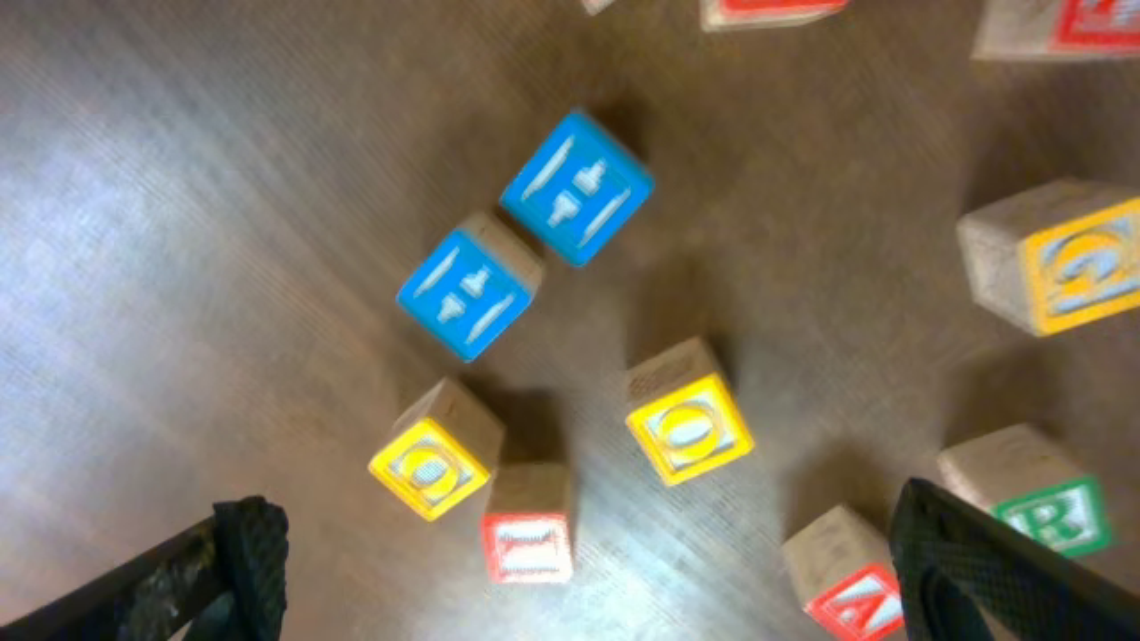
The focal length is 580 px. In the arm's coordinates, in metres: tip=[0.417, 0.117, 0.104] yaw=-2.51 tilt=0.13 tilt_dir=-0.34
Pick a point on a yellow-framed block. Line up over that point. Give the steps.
Yellow-framed block: pixel (702, 403)
Going straight down, the gripper lands at: (591, 308)
Offset right in the picture ≈ 0.036 m
Offset up in the picture ≈ -0.019 m
Picture right, in the arm's axes = (cos(yaw), sin(yaw)) = (cos(-2.51), sin(-2.51)) = (-0.807, -0.590)
Picture up, in the arm's axes = (-sin(yaw), cos(yaw)) = (0.590, -0.807)
Move = offset right · picture right + offset up · picture up = 0.036 · (-0.807, -0.590) + (-0.019) · (0.590, -0.807) = (-0.040, -0.006) m
New position = tip + move = (0.417, 0.117) + (-0.040, -0.006) = (0.377, 0.111) m
Distance to move = √((-0.040)² + (-0.006)²) = 0.040 m
Already lined up (within 0.02 m)? 0.040 ≥ 0.02, so no
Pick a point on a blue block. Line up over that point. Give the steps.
Blue block: pixel (465, 296)
Going straight down, the gripper lands at: (591, 308)
Offset right in the picture ≈ -0.036 m
Offset up in the picture ≈ 0.014 m
Picture right, in the arm's axes = (cos(yaw), sin(yaw)) = (cos(-2.51), sin(-2.51)) = (-0.807, -0.590)
Picture up, in the arm's axes = (-sin(yaw), cos(yaw)) = (0.590, -0.807)
Move = offset right · picture right + offset up · picture up = -0.036 · (-0.807, -0.590) + 0.014 · (0.590, -0.807) = (0.037, 0.010) m
New position = tip + move = (0.417, 0.117) + (0.037, 0.010) = (0.454, 0.127) m
Distance to move = √(0.037² + 0.010²) = 0.038 m
Already lined up (within 0.02 m)? 0.038 ≥ 0.02, so no
